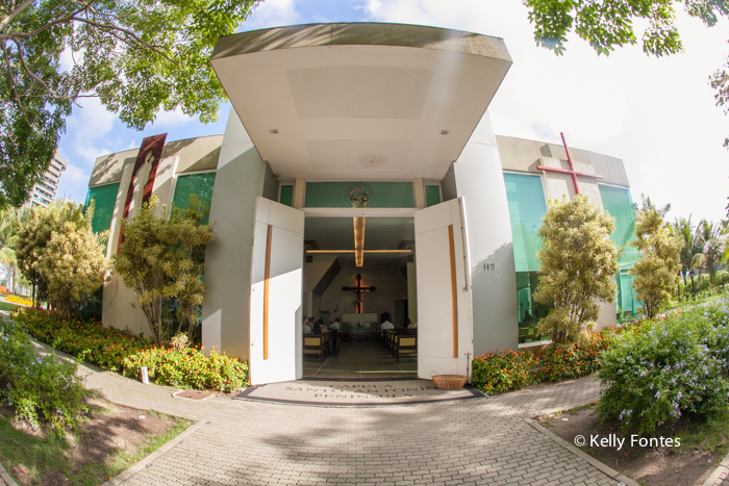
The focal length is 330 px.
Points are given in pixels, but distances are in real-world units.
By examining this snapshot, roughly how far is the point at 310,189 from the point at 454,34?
4.44 metres

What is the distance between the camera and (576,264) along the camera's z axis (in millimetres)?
6316

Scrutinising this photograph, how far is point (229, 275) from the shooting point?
22.1 ft

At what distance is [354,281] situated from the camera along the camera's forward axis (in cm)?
1714

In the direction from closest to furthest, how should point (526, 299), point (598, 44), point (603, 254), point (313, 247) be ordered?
1. point (598, 44)
2. point (603, 254)
3. point (526, 299)
4. point (313, 247)

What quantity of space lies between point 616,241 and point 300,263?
8.09 meters

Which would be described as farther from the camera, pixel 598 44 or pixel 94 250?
pixel 94 250

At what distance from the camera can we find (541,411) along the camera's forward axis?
437cm

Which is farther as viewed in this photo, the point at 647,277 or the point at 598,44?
the point at 647,277

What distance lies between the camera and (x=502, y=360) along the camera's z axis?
5812 millimetres

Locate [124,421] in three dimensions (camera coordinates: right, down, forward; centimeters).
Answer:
(-278, 208, 388)

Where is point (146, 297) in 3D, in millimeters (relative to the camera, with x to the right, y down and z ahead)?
(-4172, 1035, 6398)

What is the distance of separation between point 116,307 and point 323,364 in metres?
5.40

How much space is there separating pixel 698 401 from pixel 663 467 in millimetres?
708

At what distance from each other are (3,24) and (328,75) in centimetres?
392

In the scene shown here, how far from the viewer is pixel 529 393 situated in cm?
527

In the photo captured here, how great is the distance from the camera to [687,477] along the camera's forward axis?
2.56 metres

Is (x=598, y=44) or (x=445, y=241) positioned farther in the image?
(x=445, y=241)

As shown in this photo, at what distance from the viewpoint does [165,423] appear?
4.10 meters

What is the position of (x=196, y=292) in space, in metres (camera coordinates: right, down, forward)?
(-3.32, 0.99, 6.61)

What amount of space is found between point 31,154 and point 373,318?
1333cm

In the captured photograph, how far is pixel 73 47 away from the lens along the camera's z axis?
6145mm

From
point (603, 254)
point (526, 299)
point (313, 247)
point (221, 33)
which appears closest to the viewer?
point (221, 33)
